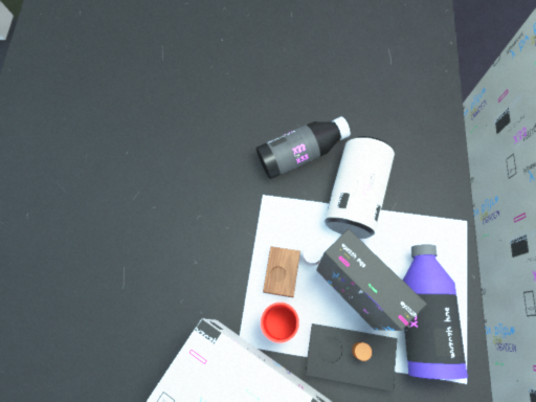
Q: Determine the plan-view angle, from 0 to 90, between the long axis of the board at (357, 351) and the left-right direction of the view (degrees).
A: 10
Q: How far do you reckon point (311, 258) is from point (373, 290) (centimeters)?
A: 12.7
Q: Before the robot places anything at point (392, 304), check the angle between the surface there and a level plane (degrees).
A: 0
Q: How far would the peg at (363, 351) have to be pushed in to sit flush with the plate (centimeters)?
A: 2.3
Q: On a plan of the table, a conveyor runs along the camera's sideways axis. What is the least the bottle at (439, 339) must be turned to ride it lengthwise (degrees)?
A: 89
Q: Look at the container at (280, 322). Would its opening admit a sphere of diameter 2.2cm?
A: yep
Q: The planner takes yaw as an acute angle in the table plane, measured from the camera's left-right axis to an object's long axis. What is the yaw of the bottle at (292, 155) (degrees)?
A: 25
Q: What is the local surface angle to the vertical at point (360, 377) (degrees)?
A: 90
